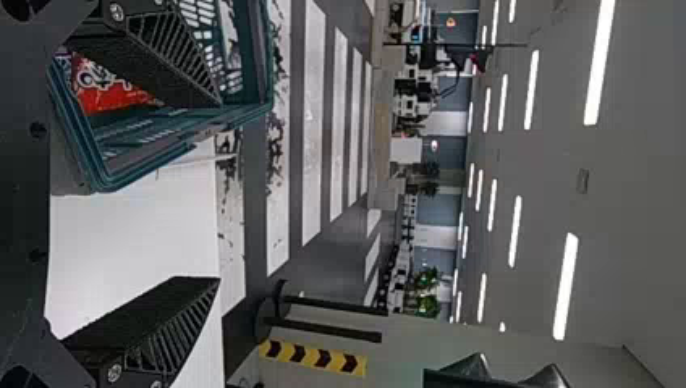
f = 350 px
please estimate depth for the point at [374, 283]
In millimeters, please.
=> It's about 8724 millimetres away.
what depth is the crate located at [154, 149] at
In millimeters, please.
=> 297 millimetres, roughly.
Does the red bag located at [105, 89] appear closer to the camera than the point at [172, 235] in this picture? (Y/N)
=> Y
What's the depth to the point at [583, 354] in millimeters?
=> I'd say 2593 millimetres.
Note to self: check how much farther the point at [539, 212] is from the camera than the point at [209, 214]. In millimeters, please.
=> That's about 4293 millimetres.
Camera-wise, the point at [513, 157] or the point at [172, 177], which is closer?
=> I'd say the point at [172, 177].
dist the crate located at [154, 149] to the red bag located at [105, 89] in millimeters?
=> It comes to 139 millimetres.
Report the point-to-point distance between the point at [374, 283] and the point at [172, 235]. In millimeters, please.
=> 8545 millimetres or so.
